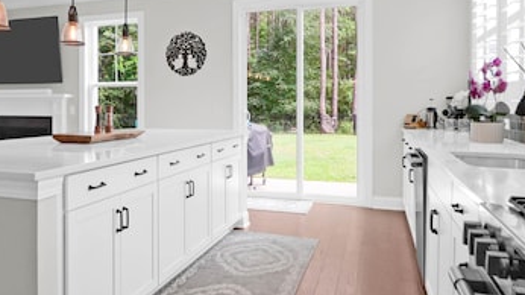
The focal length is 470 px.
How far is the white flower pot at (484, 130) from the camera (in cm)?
291.4
